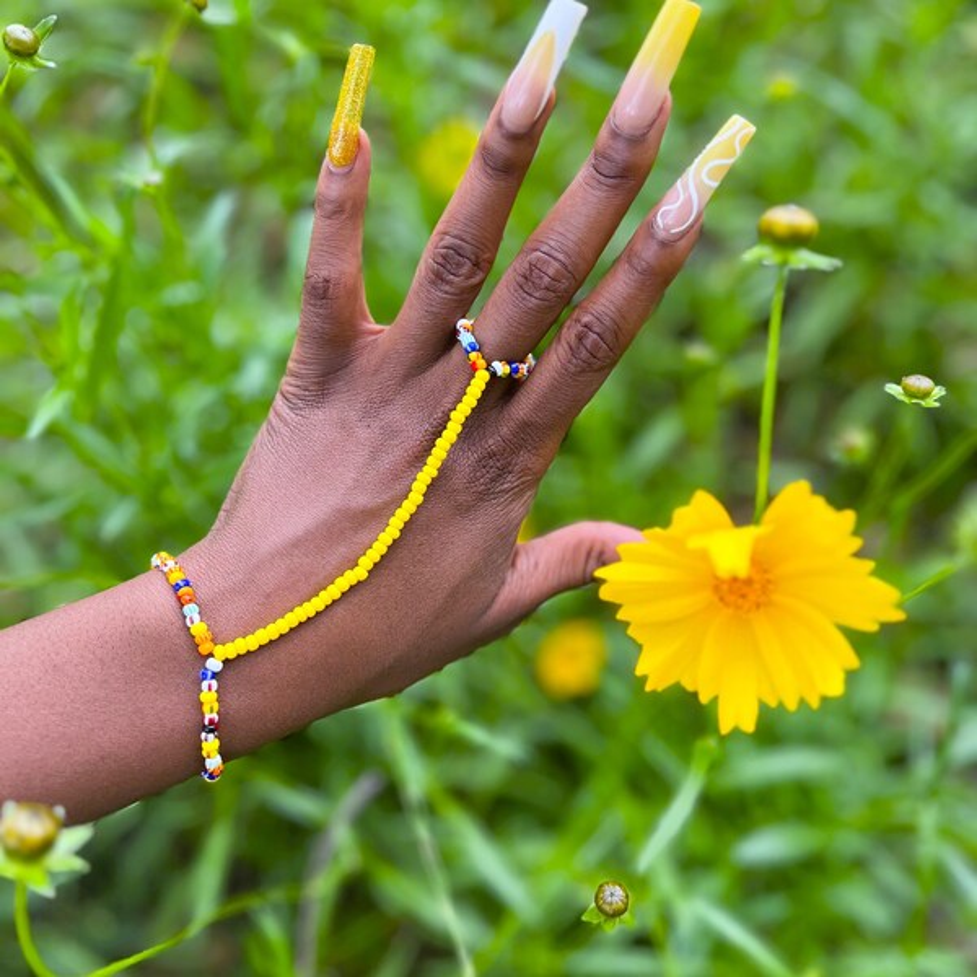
the beaded bracelet at 344,577 width estimate: 5.5 cm
longest side of the long acrylic nail at 350,108: 3.2 cm
the long acrylic nail at 350,108 z-depth: 45.6 cm
